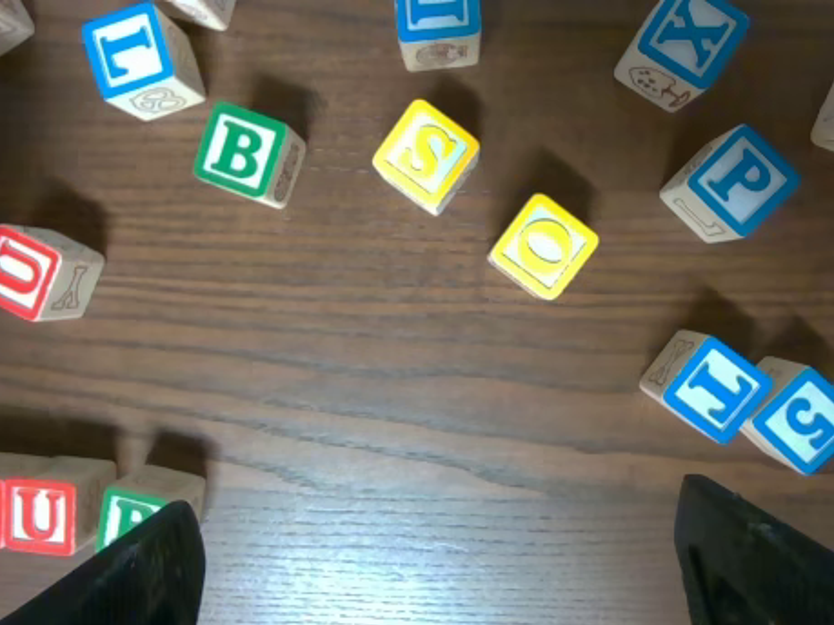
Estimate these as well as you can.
Q: In a left-right mirrored copy of the photo, which side of the red-lettered wooden cube at pixel (40, 271) is the yellow cube at pixel (429, 151) on, left or right?
A: left
Q: To avoid crossing, the arm entering from the image's left edge should take which object, the yellow cube at pixel (429, 151) or the red-lettered wooden cube at pixel (40, 271)?
A: the red-lettered wooden cube
